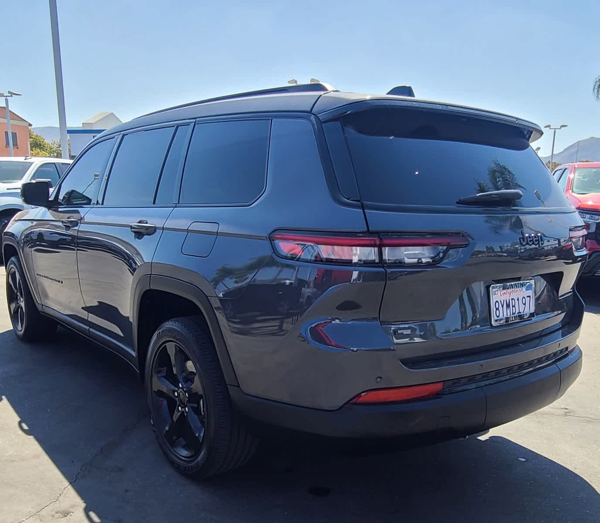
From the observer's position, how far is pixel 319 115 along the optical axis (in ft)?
7.16

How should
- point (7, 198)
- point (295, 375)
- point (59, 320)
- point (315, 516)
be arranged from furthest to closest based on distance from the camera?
point (7, 198) > point (59, 320) > point (315, 516) > point (295, 375)

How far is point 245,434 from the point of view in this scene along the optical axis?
2.41 meters

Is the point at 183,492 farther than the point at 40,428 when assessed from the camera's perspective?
No

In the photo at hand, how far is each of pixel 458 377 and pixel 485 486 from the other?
960 millimetres

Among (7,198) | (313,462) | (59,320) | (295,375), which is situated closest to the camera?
(295,375)

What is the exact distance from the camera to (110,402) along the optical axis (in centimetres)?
363

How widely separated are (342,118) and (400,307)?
2.62 ft

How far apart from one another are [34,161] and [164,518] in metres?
9.52

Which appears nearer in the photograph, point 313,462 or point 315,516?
point 315,516

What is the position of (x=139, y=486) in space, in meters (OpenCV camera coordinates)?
(-0.80, 1.12, 2.63)

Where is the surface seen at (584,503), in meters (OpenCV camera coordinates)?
(1.36, 1.16, 2.53)

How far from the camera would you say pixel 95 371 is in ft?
13.9

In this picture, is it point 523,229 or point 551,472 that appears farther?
point 551,472

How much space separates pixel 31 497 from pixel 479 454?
2.35m

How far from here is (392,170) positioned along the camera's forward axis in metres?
2.09

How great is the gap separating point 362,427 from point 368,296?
49cm

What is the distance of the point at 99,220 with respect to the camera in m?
3.39

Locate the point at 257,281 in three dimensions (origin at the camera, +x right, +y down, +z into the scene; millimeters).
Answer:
(-170, 79, 2115)

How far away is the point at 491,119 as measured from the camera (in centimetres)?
253

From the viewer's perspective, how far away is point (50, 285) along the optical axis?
13.7ft

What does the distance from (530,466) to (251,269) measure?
76.8 inches

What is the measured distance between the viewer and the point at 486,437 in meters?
3.20
